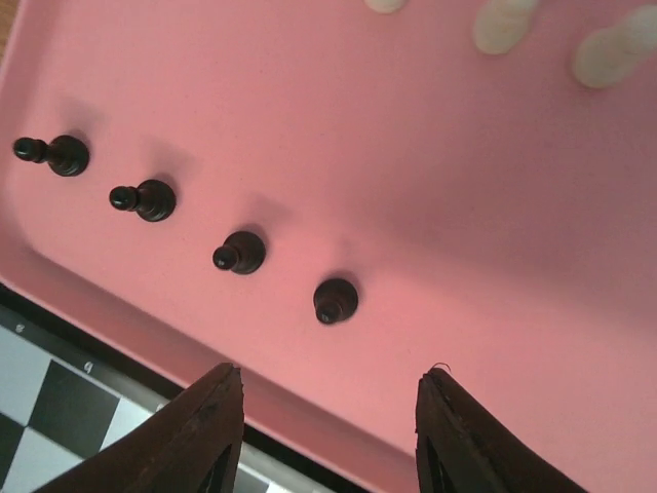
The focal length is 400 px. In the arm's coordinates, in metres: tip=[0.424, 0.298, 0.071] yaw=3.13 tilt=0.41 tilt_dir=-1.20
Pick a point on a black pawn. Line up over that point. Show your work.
Black pawn: pixel (151, 199)
Going straight down, the gripper lands at: (356, 331)
Offset right in the image: about -0.073 m
Offset up in the image: about 0.046 m
Image right, in the arm's axes = (cos(yaw), sin(yaw)) = (cos(3.13), sin(3.13)) = (-1.000, 0.012)
Image up, in the arm's axes = (-sin(yaw), cos(yaw)) = (-0.012, -1.000)
Move = offset right * image right + offset up * image up = -0.073 * (-1.000, 0.012) + 0.046 * (-0.012, -1.000) = (0.072, -0.047) m
Target = tip + move = (0.424, 0.298) + (0.072, -0.047) = (0.496, 0.251) m
Length of the move = sqrt(0.072^2 + (-0.047)^2) = 0.086 m
Lined up before moving (within 0.02 m)? 0.086 >= 0.02, so no
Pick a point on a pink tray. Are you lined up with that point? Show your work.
Pink tray: pixel (477, 187)
Going straight down, the gripper lands at: (356, 331)
Offset right in the image: about 0.039 m
Offset up in the image: about 0.050 m
Image right, in the arm's axes = (cos(yaw), sin(yaw)) = (cos(3.13), sin(3.13)) = (-1.000, 0.012)
Image up, in the arm's axes = (-sin(yaw), cos(yaw)) = (-0.012, -1.000)
Move = offset right * image right + offset up * image up = 0.039 * (-1.000, 0.012) + 0.050 * (-0.012, -1.000) = (-0.040, -0.050) m
Target = tip + move = (0.424, 0.298) + (-0.040, -0.050) = (0.384, 0.248) m
Length of the move = sqrt((-0.040)^2 + (-0.050)^2) = 0.064 m
Lined up (within 0.02 m)? 0.064 >= 0.02, so no
